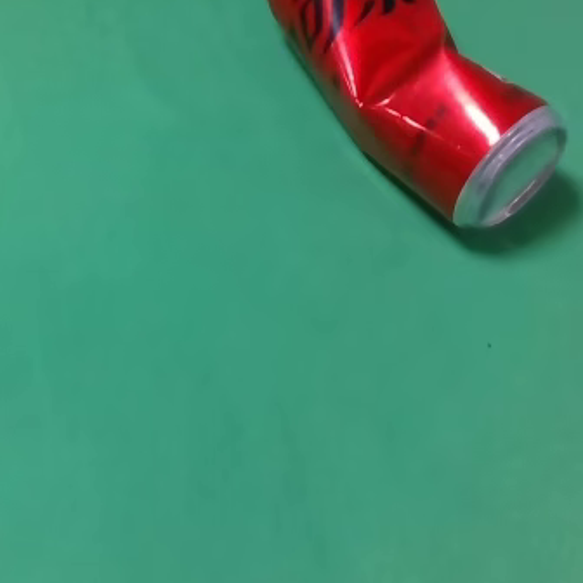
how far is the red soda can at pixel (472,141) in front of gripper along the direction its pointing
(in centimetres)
26.0cm.
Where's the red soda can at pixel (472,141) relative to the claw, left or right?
Right.
